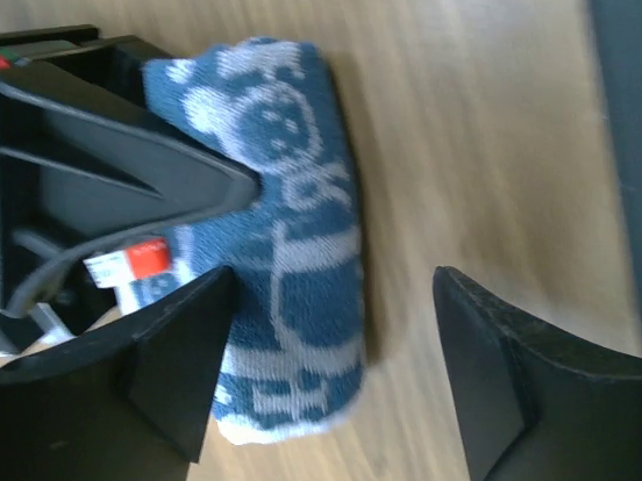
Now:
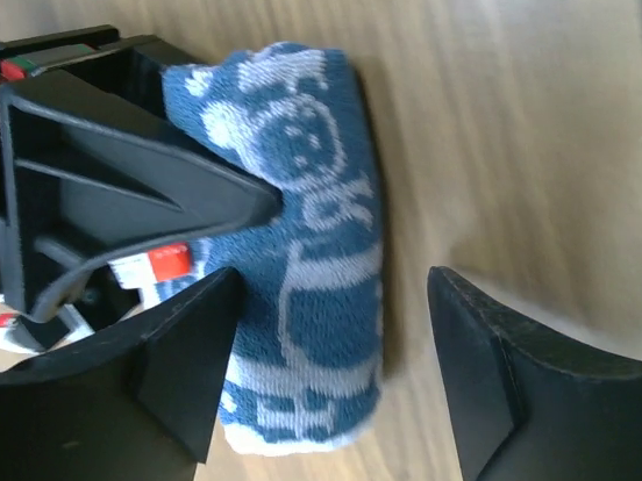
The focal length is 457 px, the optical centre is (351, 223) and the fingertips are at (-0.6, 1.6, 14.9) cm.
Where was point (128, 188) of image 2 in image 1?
[110, 176]
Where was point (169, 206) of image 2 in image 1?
[150, 193]
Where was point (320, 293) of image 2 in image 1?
[311, 274]
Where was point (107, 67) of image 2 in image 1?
[89, 64]
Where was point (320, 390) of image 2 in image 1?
[314, 370]
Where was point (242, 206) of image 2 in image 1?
[223, 190]
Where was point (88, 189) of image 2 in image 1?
[70, 179]
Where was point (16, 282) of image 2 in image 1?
out of view
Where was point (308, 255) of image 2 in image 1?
[292, 235]
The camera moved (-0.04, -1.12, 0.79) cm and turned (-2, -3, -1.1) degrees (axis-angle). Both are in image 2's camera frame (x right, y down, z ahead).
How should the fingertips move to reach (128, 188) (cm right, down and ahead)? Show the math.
Same point in image 1: (110, 176)
Lens distortion: small
Without the rotation = (110, 176) rotated by (2, 3, 1.1) degrees = (140, 157)
Shift in y = 157 − 188 = -31 px
Pixels from centre = 157 − 223 = -66 px
Depth = (focal length × move down − pixels from centre × move ahead) ÷ shift = (457 × (-1.12) − (-66) × 0.79) ÷ (-31) = (-511.84 − (-52.14)) ÷ (-31) = -459.7 ÷ (-31) = 14.8 cm
Right of the camera = (x − centre x) × depth ÷ focal length = (128 − 351) × 14.8 ÷ 457 = -7.2 cm
Down from the camera = (y − centre y) × depth ÷ focal length = (188 − 223) × 14.8 ÷ 457 = -1.1 cm
Offset = (right, down, depth) − fingertips = (-7.2, -1.1, 14.8) − (-0.6, 1.6, 14.9) = (-6.6, -2.7, -0.1) cm
Would the fingertips close on that exact spot? no
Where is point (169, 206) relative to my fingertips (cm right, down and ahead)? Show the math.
Same point in image 1: (150, 193)
Lens distortion: small
Without the rotation = (150, 193) rotated by (2, 3, 1.1) degrees = (178, 174)
Shift in y = 174 − 206 = -32 px
Pixels from centre = 174 − 223 = -49 px
Depth = (focal length × move down − pixels from centre × move ahead) ÷ shift = (457 × (-1.12) − (-49) × 0.79) ÷ (-32) = (-511.84 − (-38.71)) ÷ (-32) = -473.13 ÷ (-32) = 14.8 cm
Right of the camera = (x − centre x) × depth ÷ focal length = (169 − 351) × 14.8 ÷ 457 = -5.9 cm
Down from the camera = (y − centre y) × depth ÷ focal length = (206 − 223) × 14.8 ÷ 457 = -0.6 cm
Offset = (right, down, depth) − fingertips = (-5.9, -0.6, 14.8) − (-0.6, 1.6, 14.9) = (-5.3, -2.2, -0.1) cm
Would the fingertips close on that exact spot? no
